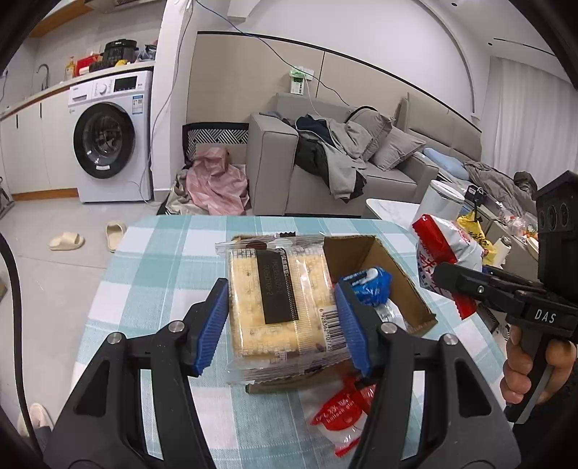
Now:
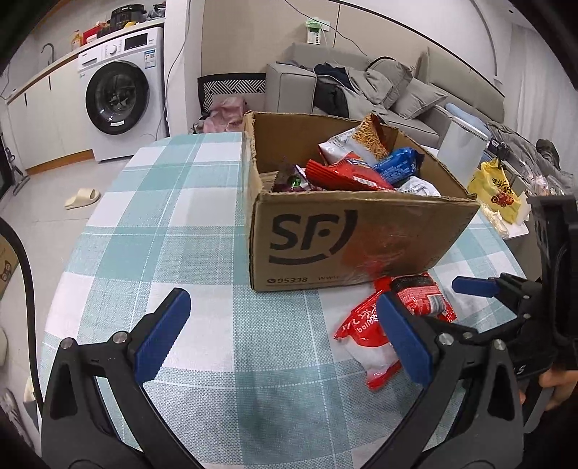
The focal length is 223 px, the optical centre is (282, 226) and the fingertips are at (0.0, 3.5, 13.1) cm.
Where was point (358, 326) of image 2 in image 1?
[327, 418]
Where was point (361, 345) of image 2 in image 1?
[330, 430]
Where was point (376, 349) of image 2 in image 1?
[341, 432]
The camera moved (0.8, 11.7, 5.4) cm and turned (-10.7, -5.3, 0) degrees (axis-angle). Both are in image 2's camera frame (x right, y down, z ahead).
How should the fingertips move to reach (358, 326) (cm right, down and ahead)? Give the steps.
Same point in image 1: (327, 418)
Lens distortion: too large to triangulate
Depth ≈ 19.2 cm
Right of the camera ≈ 7.4 cm
Down from the camera ≈ 9.7 cm
Offset = (right, down, depth) − fingertips = (7.4, 9.7, 19.2) − (0.0, 3.5, 13.1) = (7.4, 6.2, 6.1) cm
Between the fingers? no
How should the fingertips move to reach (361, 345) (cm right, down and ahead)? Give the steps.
Same point in image 1: (330, 430)
Lens distortion: too large to triangulate
Depth ≈ 18.5 cm
Right of the camera ≈ 7.7 cm
Down from the camera ≈ 11.7 cm
Offset = (right, down, depth) − fingertips = (7.7, 11.7, 18.5) − (0.0, 3.5, 13.1) = (7.7, 8.2, 5.4) cm
Between the fingers? no
